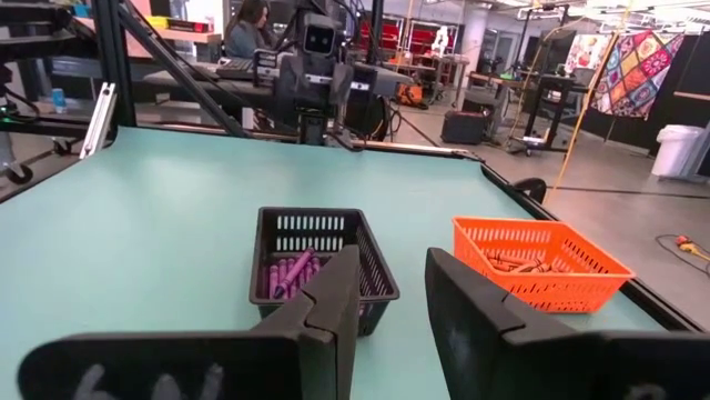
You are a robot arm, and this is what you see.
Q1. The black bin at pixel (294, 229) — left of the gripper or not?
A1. Yes

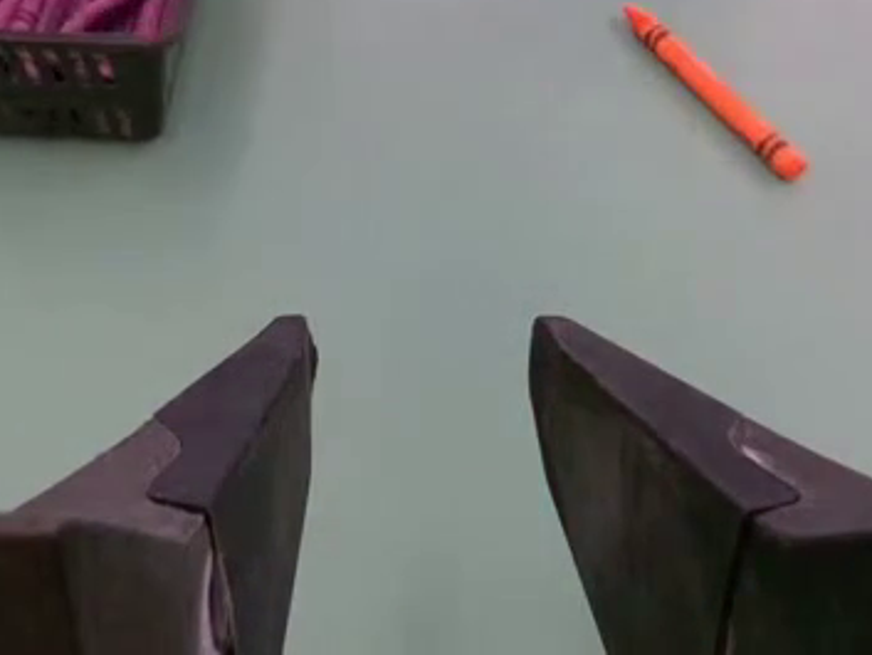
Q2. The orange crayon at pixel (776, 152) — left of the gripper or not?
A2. No

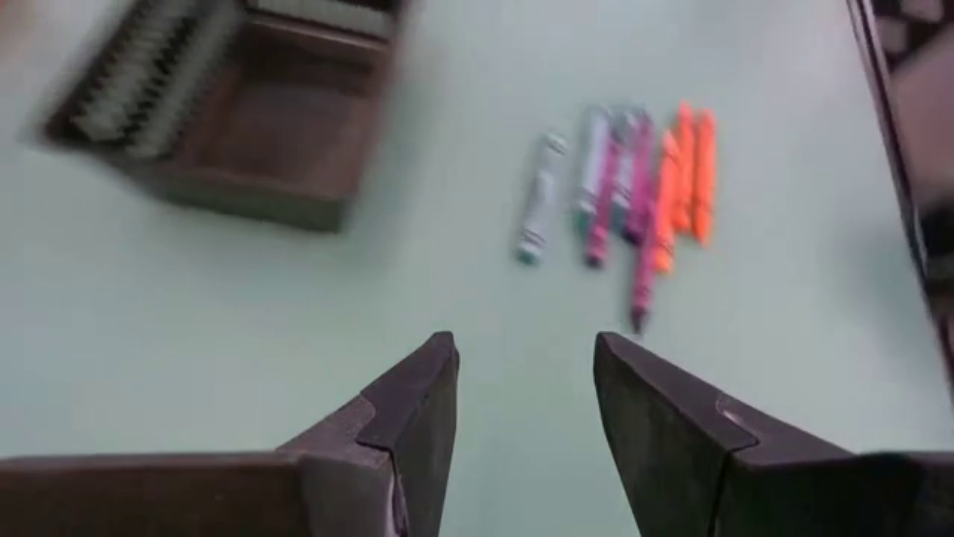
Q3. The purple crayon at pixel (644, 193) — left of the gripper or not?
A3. No

